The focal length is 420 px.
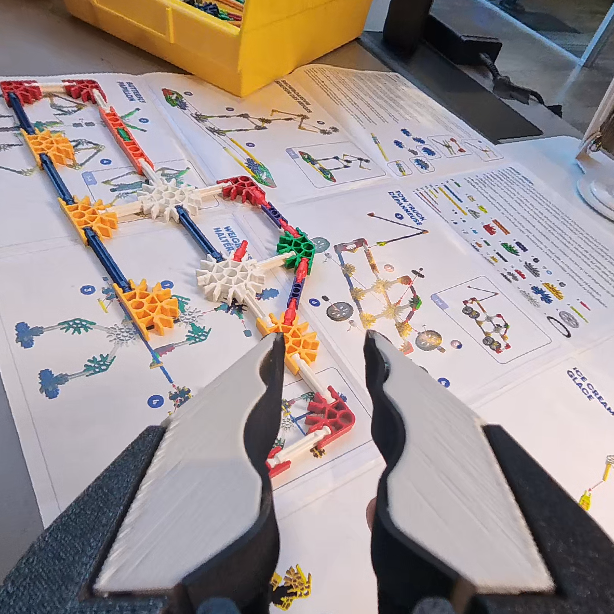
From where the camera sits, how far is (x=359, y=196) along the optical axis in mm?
333

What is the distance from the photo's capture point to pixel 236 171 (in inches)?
12.88

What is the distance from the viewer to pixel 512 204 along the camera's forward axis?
0.368 m

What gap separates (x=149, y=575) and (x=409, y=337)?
8.03 inches

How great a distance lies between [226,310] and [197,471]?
159 millimetres

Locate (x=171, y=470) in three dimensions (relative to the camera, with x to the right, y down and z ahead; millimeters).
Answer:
(-26, 33, 79)

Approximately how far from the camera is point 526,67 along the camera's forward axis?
304.3 cm

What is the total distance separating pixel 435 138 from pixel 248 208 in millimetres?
221

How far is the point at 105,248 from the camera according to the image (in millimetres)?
251

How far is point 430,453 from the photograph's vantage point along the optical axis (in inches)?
3.19

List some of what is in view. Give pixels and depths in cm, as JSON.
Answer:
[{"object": "black box", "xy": [409, 16], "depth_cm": 56.5}, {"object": "printed instruction sheet", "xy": [533, 421], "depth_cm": 21.3}]

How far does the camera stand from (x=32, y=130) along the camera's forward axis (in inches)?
12.06

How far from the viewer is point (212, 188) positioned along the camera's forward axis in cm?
29.8

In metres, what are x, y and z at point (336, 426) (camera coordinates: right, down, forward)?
(0.015, 0.058, 0.190)
